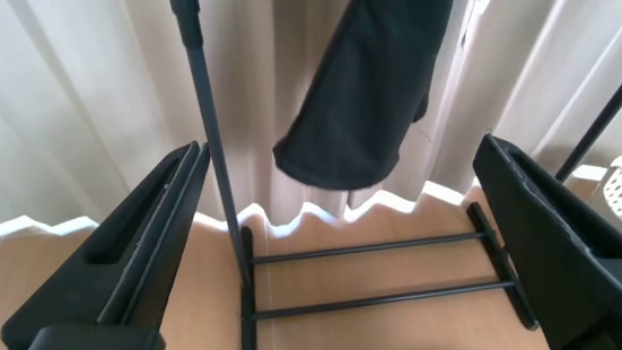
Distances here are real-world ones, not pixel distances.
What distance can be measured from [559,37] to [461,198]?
0.603 meters

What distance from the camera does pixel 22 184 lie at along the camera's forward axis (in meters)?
0.925

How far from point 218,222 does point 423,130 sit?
0.706m

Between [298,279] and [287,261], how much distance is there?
7.1cm

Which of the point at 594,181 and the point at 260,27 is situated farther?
the point at 594,181

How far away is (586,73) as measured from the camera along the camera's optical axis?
89.0cm

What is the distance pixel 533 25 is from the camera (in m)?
0.782

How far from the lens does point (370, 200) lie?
1271mm

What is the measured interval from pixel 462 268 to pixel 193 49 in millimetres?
1014

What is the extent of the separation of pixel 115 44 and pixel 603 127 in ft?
4.126

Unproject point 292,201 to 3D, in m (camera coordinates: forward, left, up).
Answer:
(1.139, 0.057, -0.083)

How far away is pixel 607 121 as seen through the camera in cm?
100.3

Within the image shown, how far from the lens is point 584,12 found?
0.768 m

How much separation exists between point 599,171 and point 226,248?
1236 mm

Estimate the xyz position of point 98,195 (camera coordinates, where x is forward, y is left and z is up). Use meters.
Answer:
(0.971, 0.566, -0.056)

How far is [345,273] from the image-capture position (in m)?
1.118

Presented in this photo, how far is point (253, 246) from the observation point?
3.853ft

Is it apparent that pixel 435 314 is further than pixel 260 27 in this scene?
Yes

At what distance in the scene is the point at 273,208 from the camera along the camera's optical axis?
1.136 meters

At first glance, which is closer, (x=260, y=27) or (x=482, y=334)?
(x=260, y=27)

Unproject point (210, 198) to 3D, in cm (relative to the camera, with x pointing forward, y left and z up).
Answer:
(111.7, 30.7, -7.1)
